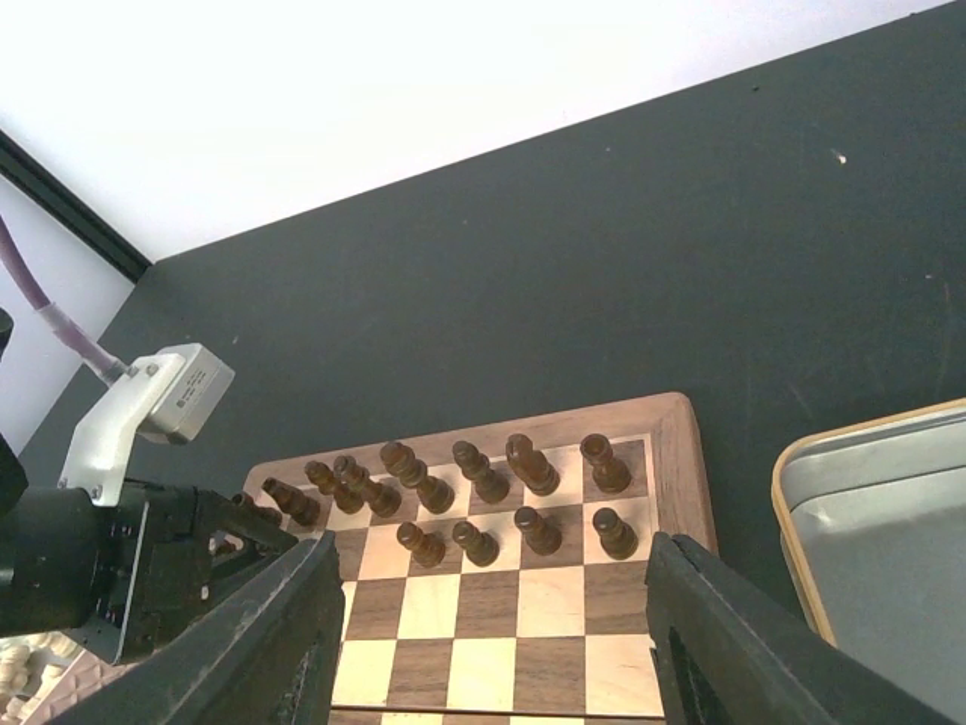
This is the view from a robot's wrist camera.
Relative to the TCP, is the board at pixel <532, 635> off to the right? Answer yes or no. Yes.
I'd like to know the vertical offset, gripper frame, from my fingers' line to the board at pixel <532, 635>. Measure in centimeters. Move 14.2 cm down.
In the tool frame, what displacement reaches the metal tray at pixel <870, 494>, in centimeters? It's 16.0 cm right, 8.5 cm down and 12.9 cm forward.
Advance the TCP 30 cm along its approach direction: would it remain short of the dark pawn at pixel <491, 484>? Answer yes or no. No.
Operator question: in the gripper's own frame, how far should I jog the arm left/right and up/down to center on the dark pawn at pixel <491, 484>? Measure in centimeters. The alignment correction needed for the dark pawn at pixel <491, 484> in the end effector's frame is 0.1 cm right and 11.0 cm down.
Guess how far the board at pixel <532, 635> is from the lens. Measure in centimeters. That's 25.1 cm.
